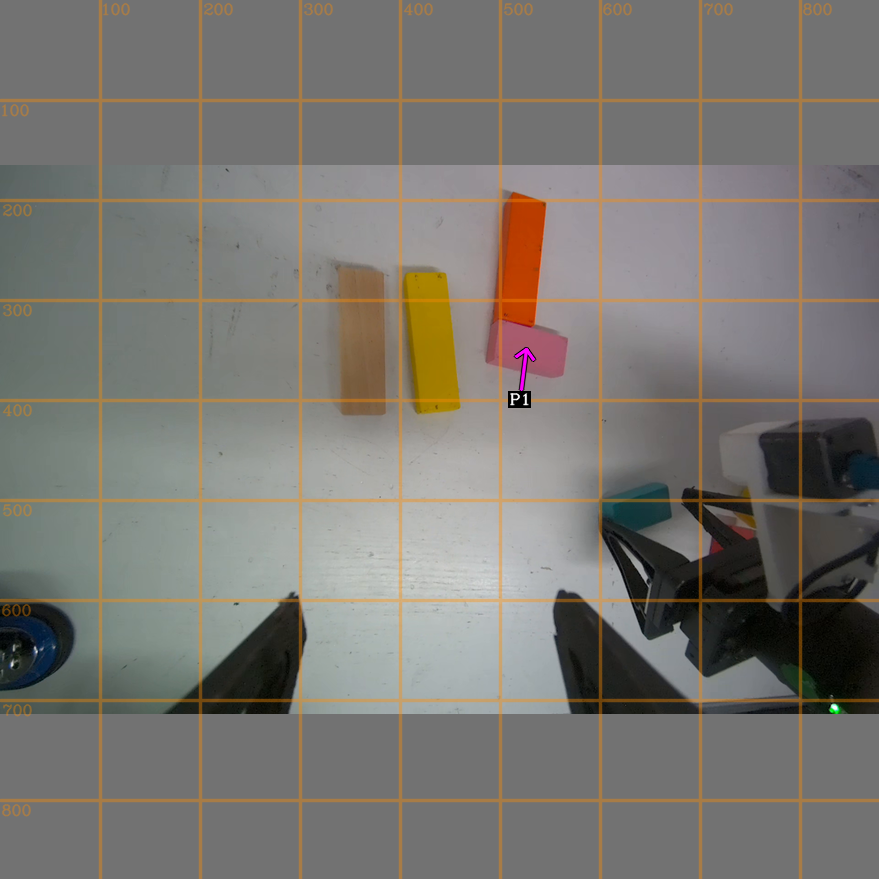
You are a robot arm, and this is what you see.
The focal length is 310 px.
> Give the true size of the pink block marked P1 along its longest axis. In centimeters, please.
6
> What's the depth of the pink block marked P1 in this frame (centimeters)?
23
